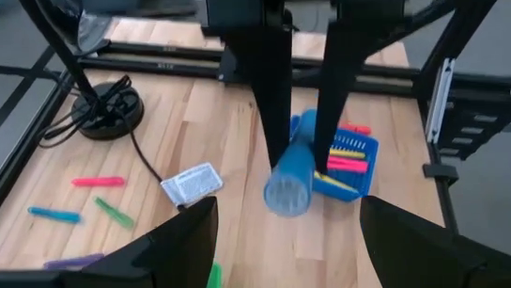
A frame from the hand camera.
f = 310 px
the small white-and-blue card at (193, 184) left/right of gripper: Left
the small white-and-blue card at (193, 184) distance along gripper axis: 37.1 cm
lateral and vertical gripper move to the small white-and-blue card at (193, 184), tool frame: 13.1 cm left, 15.9 cm down
